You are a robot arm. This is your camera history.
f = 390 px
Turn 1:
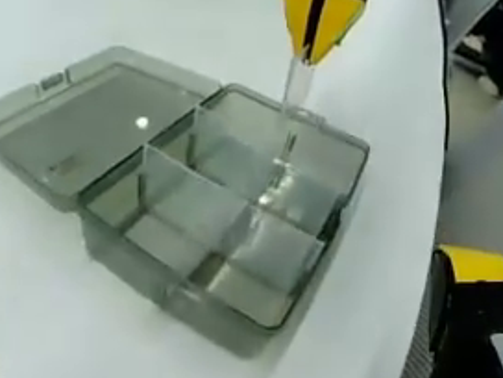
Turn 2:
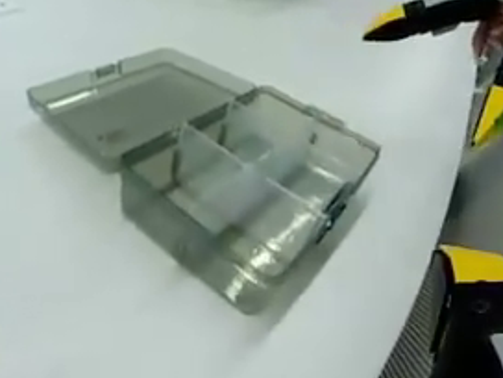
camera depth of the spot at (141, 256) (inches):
9.0
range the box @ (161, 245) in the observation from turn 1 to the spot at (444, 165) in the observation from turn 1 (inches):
11.5
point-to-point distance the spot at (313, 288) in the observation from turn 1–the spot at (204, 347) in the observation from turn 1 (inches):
3.0
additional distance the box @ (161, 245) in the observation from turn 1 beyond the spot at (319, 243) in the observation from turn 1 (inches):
1.4
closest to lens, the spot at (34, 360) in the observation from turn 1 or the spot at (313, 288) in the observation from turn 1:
spot at (34, 360) in the observation from turn 1
